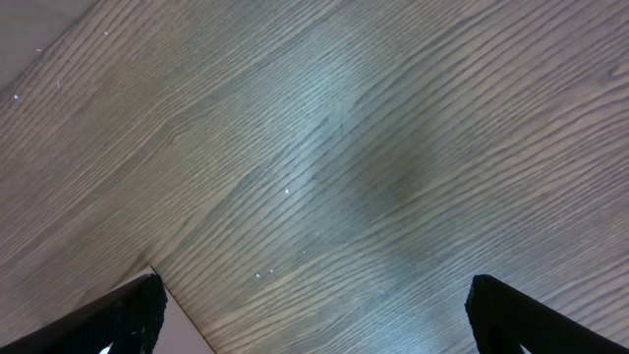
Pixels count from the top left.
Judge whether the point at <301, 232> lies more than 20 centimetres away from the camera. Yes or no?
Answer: yes
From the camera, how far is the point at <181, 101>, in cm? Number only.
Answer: 35.9
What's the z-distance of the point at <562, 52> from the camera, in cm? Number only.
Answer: 30.3
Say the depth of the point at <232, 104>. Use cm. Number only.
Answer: 35.2
